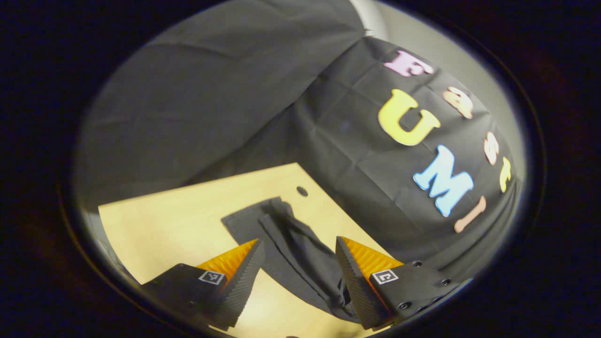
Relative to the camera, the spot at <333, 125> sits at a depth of 1.026 meters.
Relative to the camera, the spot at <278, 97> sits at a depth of 1.069 meters.
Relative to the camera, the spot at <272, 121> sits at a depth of 1.343 meters.
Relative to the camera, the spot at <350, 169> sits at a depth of 0.974 meters.
